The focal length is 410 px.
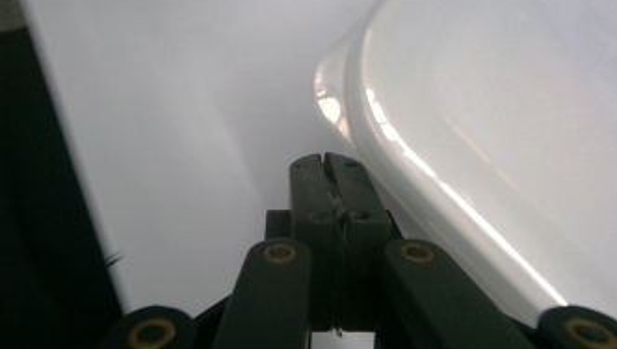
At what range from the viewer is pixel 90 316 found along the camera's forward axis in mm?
122

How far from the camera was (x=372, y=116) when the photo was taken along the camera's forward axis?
0.12 metres

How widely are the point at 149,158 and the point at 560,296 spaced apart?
130mm

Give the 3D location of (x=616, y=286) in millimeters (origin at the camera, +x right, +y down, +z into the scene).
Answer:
(82, 30, 112)

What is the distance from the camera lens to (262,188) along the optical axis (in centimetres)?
13.8

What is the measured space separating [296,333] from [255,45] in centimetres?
12.1

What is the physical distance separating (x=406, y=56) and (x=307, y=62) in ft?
0.12

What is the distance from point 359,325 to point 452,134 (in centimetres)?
7.4

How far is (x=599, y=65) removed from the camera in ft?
0.49

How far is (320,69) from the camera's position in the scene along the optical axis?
0.15 meters

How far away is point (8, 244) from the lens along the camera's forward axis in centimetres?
14.2

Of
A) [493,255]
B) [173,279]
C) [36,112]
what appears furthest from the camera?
[36,112]

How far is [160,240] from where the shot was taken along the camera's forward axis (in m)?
0.13

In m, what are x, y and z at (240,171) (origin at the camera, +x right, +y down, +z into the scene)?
(-0.024, -0.001, 0.139)

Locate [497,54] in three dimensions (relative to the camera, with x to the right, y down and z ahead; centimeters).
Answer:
(6.5, -4.2, 14.2)

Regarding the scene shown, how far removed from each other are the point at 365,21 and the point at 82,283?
13.3 centimetres

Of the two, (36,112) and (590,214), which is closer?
(590,214)

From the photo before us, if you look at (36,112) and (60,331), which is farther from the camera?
(36,112)

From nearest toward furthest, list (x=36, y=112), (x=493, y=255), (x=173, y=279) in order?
(x=493, y=255) < (x=173, y=279) < (x=36, y=112)

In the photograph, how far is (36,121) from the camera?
0.504 ft

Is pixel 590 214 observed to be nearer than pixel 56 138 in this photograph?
Yes

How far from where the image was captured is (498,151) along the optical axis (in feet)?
0.42

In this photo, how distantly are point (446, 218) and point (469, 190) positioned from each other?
0.01 meters
